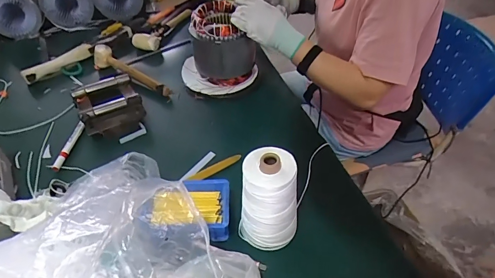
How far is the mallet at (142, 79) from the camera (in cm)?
94.0
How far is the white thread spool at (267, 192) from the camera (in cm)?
56.9
